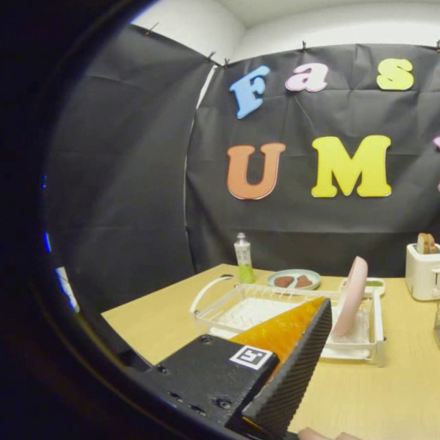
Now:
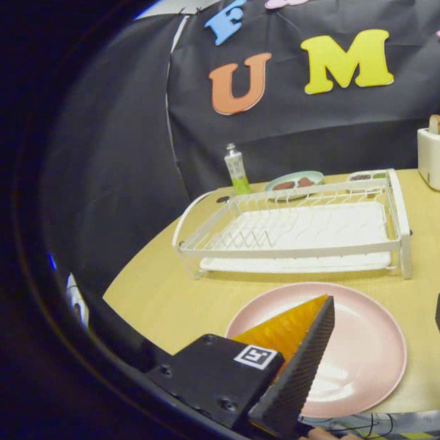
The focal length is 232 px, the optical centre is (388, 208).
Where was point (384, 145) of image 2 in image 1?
[376, 255]
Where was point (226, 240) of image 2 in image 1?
[234, 318]
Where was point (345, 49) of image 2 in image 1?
[351, 154]
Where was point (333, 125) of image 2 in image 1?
[334, 230]
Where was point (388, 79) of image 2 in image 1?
[386, 191]
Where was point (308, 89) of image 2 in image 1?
[314, 191]
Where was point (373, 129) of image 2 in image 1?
[369, 237]
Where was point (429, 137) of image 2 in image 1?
[414, 256]
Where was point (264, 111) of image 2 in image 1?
[273, 204]
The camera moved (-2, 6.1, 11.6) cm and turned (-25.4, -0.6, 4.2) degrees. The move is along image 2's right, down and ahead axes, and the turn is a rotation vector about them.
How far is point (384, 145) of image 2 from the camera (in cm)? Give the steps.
In image 1: (376, 255)
Lens distortion: too large to triangulate
Estimated depth ≈ 86.7 cm
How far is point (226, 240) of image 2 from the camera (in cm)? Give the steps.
In image 1: (234, 318)
Lens distortion: too large to triangulate
Estimated depth ≈ 40.5 cm
